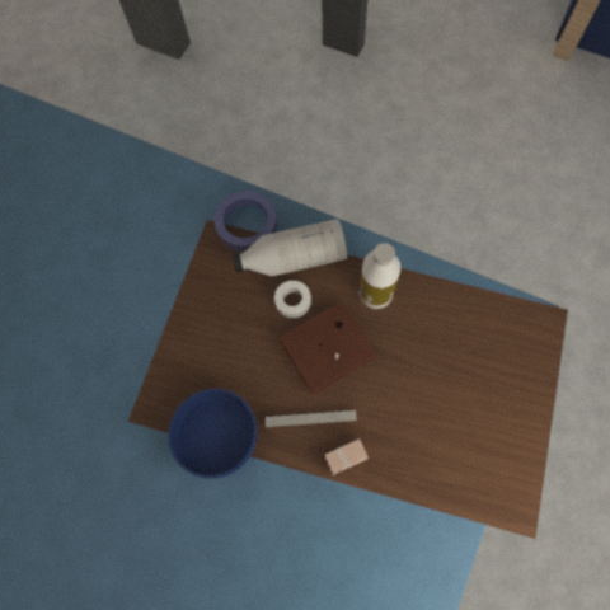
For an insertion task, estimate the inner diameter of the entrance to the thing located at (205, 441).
4.8 in
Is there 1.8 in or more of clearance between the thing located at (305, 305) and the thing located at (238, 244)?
yes
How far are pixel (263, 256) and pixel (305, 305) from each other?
4.1 in
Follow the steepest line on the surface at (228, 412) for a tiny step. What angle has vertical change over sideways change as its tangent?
0 deg
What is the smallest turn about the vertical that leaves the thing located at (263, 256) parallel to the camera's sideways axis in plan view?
13 deg
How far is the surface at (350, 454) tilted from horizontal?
0 deg
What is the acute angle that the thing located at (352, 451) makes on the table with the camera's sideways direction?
23 deg
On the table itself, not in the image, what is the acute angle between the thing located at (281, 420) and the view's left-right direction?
3 deg
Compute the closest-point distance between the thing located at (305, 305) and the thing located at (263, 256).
0.6 in
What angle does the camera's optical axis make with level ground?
70 deg
